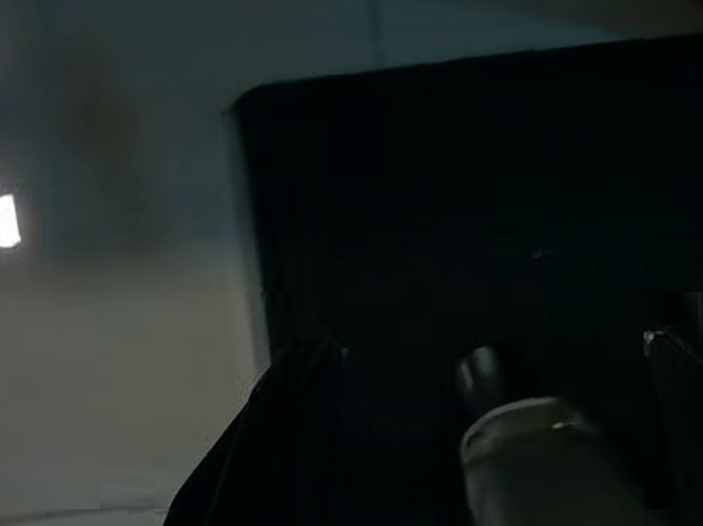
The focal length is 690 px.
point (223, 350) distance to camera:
24.0 in
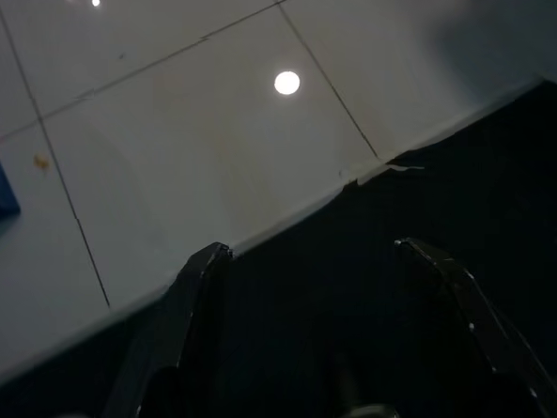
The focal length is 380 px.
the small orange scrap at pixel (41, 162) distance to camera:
29.5 in
